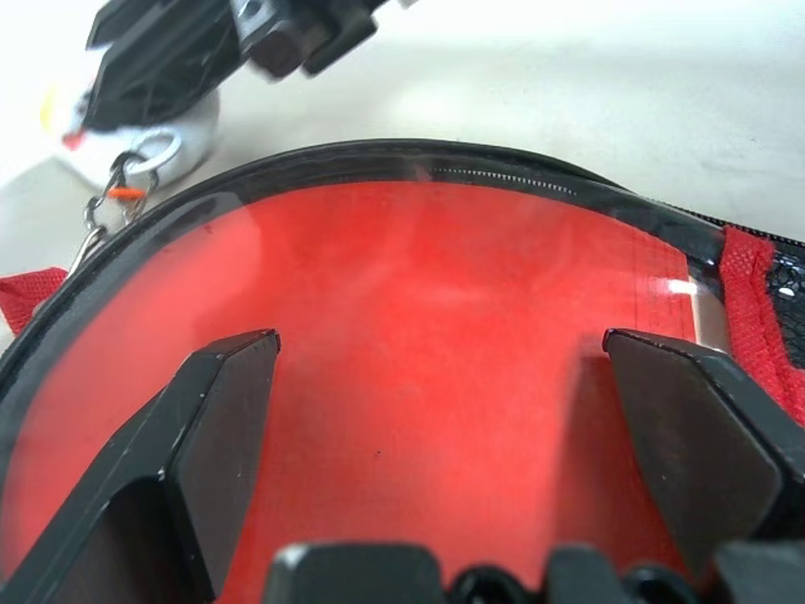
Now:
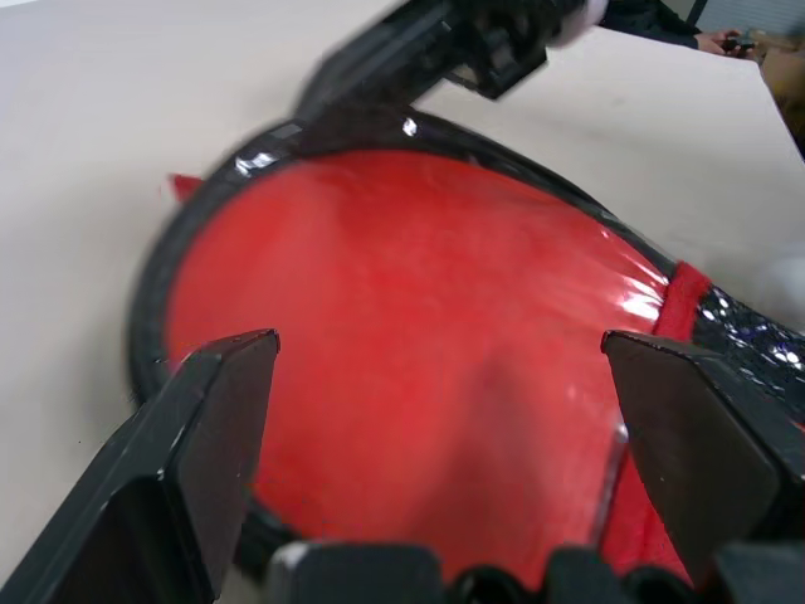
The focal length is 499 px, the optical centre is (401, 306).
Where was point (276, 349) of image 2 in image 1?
on the gripper
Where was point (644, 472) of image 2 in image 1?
on the gripper
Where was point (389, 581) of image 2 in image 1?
on the gripper
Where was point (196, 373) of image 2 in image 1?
on the gripper
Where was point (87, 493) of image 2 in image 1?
on the gripper
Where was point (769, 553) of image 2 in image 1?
on the gripper
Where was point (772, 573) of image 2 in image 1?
on the gripper
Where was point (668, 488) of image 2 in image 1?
on the gripper
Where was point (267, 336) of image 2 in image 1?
on the gripper
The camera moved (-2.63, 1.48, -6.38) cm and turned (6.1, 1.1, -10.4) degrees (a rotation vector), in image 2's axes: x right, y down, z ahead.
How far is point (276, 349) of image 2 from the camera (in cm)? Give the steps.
In image 1: it moves with the camera, so can't triangulate
Estimated depth ≈ 10.3 cm
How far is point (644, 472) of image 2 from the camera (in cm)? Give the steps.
In image 1: it moves with the camera, so can't triangulate
Estimated depth ≈ 8.9 cm
